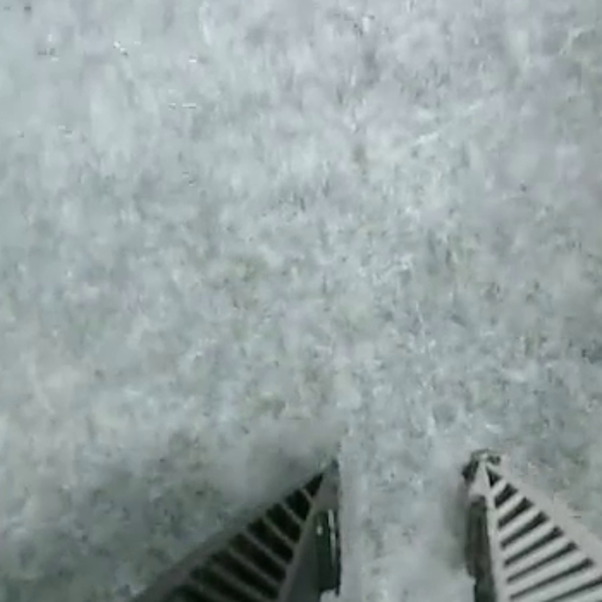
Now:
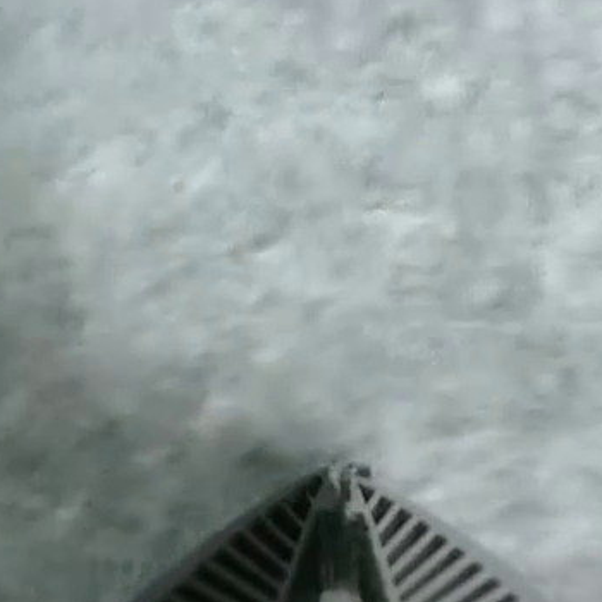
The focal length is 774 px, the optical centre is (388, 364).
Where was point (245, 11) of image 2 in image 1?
[147, 394]
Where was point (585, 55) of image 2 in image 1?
[404, 424]
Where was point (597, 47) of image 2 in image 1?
[413, 417]
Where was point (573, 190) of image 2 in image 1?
[400, 525]
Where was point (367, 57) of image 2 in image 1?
[240, 427]
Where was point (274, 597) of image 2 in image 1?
on the gripper
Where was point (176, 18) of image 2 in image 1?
[92, 400]
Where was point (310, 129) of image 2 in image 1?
[193, 482]
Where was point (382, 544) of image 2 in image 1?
on the gripper
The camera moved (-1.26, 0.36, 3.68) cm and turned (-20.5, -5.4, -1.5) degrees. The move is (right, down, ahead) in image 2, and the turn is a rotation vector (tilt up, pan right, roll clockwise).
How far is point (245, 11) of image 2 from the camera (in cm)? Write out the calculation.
In image 1: (147, 394)
Lens distortion: small
With the camera's turn undone = (147, 394) rotated by (20.5, 5.4, 1.5) degrees = (218, 105)
Shift in y = 105 - 11 = 94 px
Pixels from centre = 105 - 364 = -259 px
Depth = (focal length × move down - pixels from centre × move ahead) / shift = (774 × 0.36 - (-259) × 3.68) / 94 = (278.64 - (-953.12)) / 94 = 1231.76 / 94 = 13.1 cm
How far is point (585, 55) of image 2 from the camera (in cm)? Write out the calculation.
In image 1: (404, 424)
Lens distortion: small
With the camera's turn undone = (404, 424) rotated by (20.5, 5.4, 1.5) degrees = (482, 142)
Shift in x = 482 - 585 = -103 px
Pixels from centre = 482 - 388 = 94 px
Depth = (focal length × move right - pixels from centre × move ahead) / shift = (774 × (-1.26) - 94 × 3.68) / (-103) = (-975.24 - 345.92) / (-103) = -1321.16 / (-103) = 12.8 cm
